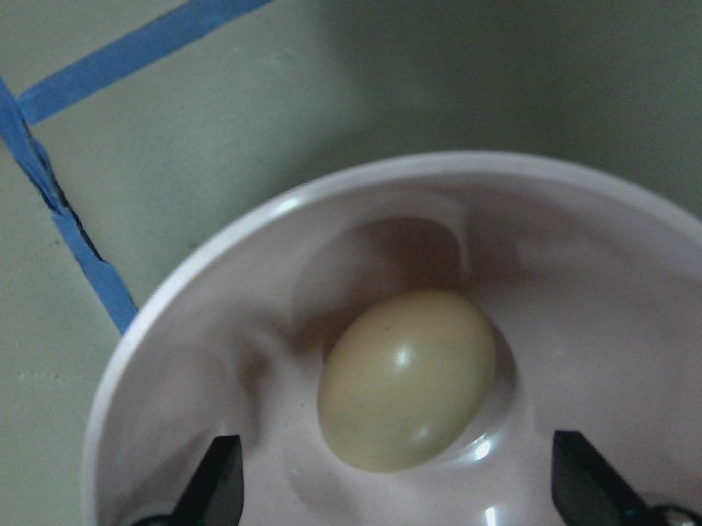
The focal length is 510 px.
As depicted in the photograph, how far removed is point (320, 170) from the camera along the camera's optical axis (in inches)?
6.14

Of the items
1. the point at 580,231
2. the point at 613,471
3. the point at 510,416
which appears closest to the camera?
the point at 613,471

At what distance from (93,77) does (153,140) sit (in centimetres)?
2.4

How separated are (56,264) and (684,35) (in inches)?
7.99

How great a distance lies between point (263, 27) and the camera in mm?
146

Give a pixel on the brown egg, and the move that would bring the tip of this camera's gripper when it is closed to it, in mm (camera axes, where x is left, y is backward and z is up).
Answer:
(406, 377), offset (-1, 29, 28)

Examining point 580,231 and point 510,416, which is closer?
point 580,231

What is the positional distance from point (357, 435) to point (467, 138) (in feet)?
0.302

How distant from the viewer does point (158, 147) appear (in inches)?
6.05

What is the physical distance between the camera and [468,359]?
132mm

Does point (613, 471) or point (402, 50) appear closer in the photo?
point (613, 471)

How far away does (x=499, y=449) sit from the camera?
0.167 meters

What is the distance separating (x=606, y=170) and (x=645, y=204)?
0.054ft

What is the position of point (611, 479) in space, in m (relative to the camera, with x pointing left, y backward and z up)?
(-0.060, -0.117, -0.050)

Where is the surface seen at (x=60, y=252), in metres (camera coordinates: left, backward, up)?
(0.093, -0.161, 0.004)

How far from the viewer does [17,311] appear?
0.166 meters

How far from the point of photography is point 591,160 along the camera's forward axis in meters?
0.156

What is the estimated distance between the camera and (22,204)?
0.157 m
